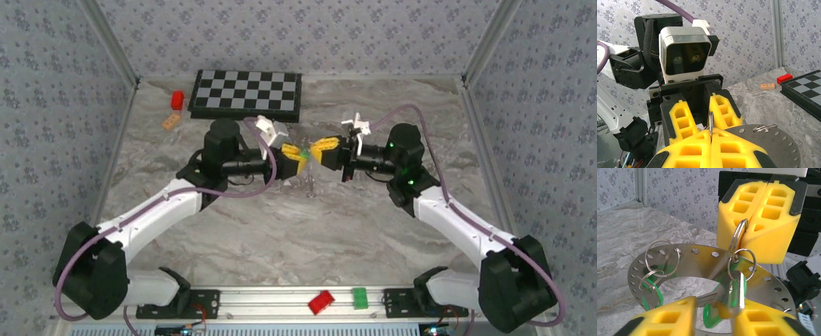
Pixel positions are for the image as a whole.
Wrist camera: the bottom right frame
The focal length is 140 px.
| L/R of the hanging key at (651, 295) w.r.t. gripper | Left |
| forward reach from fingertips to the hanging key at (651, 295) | 24 mm |
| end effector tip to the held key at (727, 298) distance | 28 mm |
